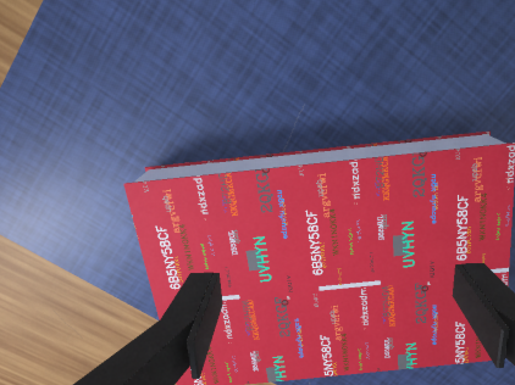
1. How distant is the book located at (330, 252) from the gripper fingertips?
My estimate: 68 mm.
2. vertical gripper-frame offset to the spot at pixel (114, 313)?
Shift 82 mm down to line up.
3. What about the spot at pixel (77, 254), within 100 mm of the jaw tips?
no
